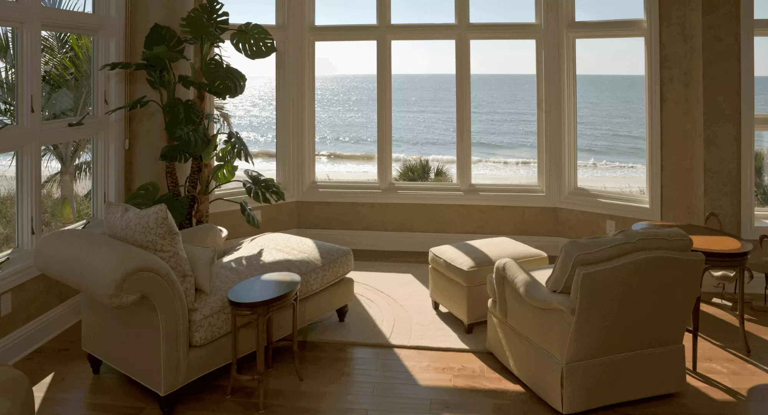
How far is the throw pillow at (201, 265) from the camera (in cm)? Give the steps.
Edges: (204, 246), (204, 292)
Real size: about 24.8 cm
Size in the image = 292 - 246 = 46 px
Focal length: about 650 px
Distance from the camera = focal length * real size / size in the image = 650 * 24.8 / 46 = 350.4 cm
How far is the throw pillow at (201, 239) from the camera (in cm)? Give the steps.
Edges: (180, 230), (224, 250)
Real size: about 32.0 cm
Size in the image = sqrt((224 - 180)^2 + (250 - 230)^2) = 48 px
Distance from the camera = focal length * real size / size in the image = 650 * 32.0 / 48 = 433.3 cm
